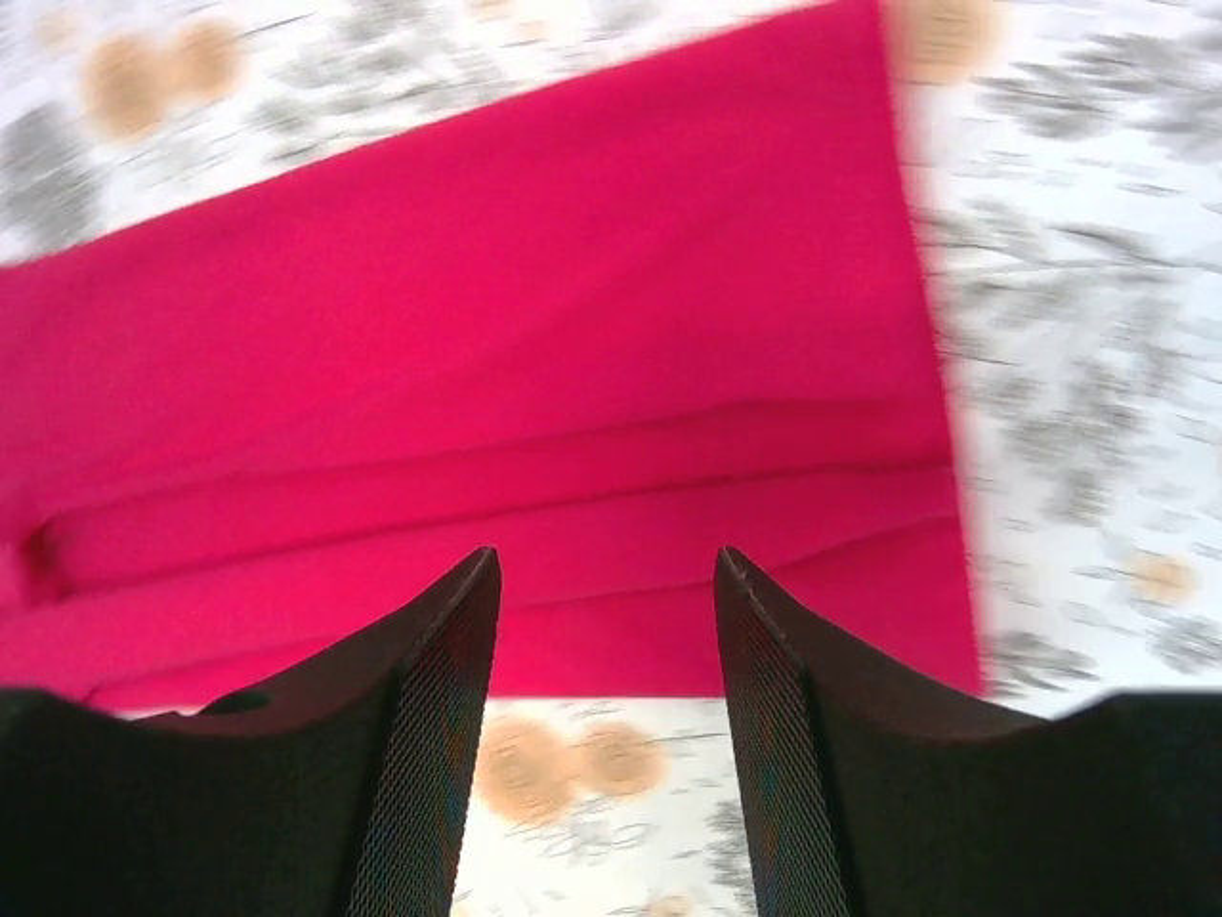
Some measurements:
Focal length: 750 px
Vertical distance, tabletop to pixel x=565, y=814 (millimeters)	0
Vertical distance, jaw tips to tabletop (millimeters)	112
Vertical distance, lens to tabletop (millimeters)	250
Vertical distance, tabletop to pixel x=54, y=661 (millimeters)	16
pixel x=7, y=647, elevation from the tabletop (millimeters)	17
